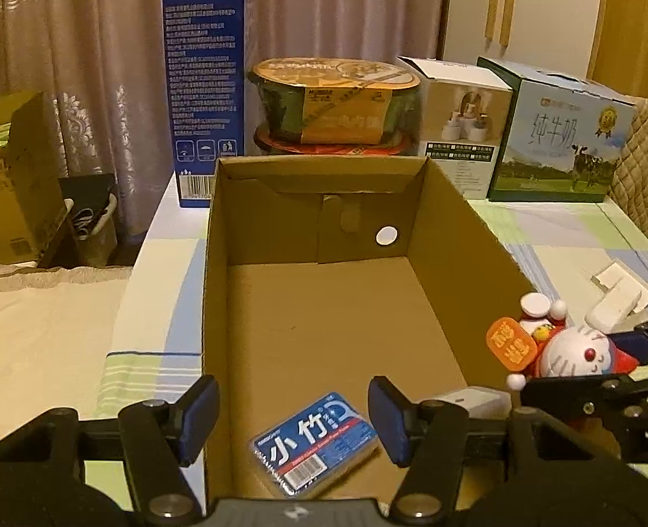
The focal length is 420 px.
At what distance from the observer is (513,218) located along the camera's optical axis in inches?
23.08

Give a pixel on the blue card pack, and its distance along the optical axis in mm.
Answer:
(314, 447), 265 mm

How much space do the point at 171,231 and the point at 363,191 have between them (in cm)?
24.4

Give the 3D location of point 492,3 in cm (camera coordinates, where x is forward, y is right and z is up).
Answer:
(92.9, 46.9, 70.9)

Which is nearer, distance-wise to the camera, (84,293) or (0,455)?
(0,455)

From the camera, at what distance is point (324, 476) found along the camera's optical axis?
251 mm

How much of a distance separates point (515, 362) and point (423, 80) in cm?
42.1

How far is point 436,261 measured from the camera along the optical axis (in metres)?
0.412

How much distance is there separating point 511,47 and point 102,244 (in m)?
1.467

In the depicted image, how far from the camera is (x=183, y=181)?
51.4cm

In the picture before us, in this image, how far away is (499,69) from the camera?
1.755 feet

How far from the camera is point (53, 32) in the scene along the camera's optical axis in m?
1.119

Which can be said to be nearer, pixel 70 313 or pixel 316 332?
pixel 316 332

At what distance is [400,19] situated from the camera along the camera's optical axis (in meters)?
1.333

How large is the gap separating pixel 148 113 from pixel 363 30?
82.6 cm

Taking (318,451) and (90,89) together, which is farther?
(90,89)

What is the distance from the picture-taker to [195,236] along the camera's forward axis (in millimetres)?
495

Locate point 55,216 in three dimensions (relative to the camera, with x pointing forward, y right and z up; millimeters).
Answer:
(1039, -770, 142)
